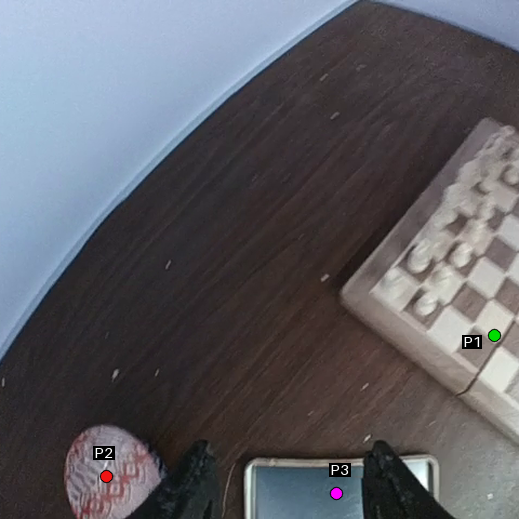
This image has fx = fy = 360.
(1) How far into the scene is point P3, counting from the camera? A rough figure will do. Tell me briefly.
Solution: Roughly 28 centimeters from the viewpoint.
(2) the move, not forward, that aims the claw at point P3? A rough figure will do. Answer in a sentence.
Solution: Shift it 4 centimeters to the right and 21 centimeters down.
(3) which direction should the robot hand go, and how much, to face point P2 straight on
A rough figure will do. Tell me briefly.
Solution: 19 centimeters to the left and 23 centimeters down.
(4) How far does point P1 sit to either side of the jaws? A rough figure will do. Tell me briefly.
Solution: Roughly 18 centimeters to the right for point P1.
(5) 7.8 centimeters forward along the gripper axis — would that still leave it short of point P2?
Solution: Yes.
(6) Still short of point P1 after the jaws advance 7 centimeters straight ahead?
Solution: Yes.
